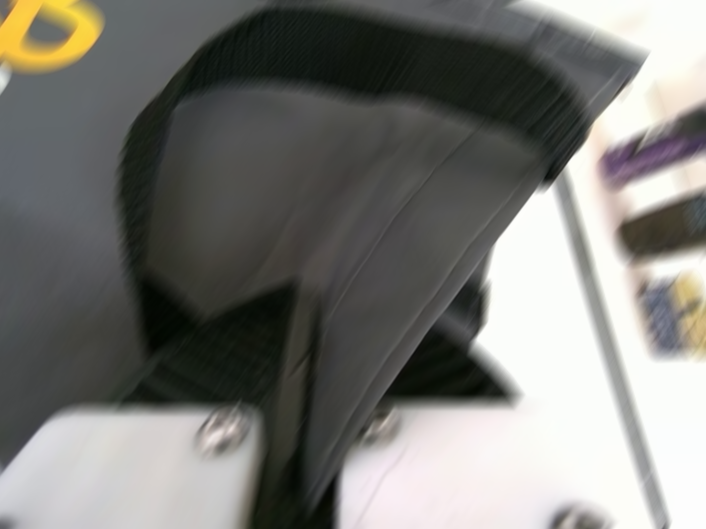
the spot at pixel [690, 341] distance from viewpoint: 52.4 centimetres.
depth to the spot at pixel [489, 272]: 46.3 centimetres.
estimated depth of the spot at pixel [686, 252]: 53.0 centimetres.
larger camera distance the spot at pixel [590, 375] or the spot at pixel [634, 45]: The spot at pixel [634, 45].
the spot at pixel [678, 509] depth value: 50.7 centimetres.
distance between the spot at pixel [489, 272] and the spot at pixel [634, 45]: 42.3 centimetres.
